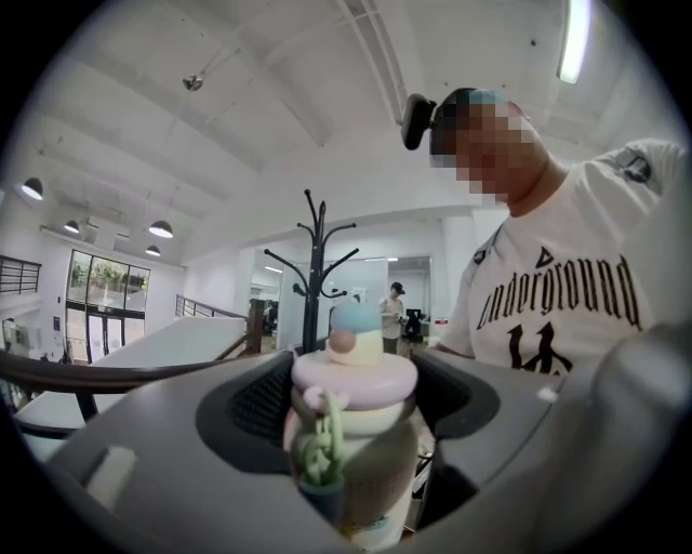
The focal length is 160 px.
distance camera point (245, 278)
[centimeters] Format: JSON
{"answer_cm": 294.0}
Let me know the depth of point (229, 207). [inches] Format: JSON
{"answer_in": 113.1}
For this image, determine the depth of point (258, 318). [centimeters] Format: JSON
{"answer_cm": 221.5}
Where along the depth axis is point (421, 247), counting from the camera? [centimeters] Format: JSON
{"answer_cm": 315.4}
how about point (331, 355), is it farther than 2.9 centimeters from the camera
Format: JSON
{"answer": true}
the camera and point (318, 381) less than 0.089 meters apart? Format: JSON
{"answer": true}
